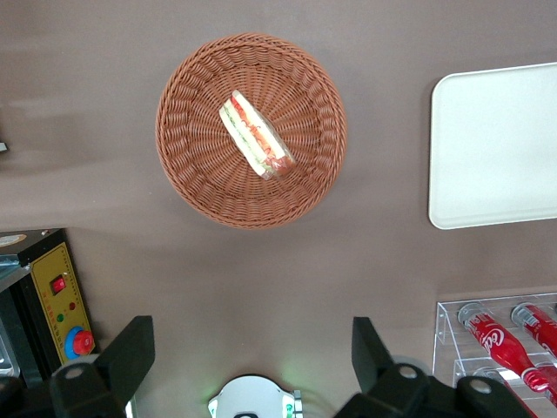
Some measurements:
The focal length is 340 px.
### Suppose the red button at (58, 285) was accidentally set down in the sandwich's spot. To return it, should it go left or right in this view?
left

### A person facing toward the camera: which side of the red button at (58, 285) is the sandwich on for them, right or left?
left

### Using top-left origin pixel coordinates, which of the red button at (58, 285) or the sandwich has the minimum vertical coordinate?
the sandwich

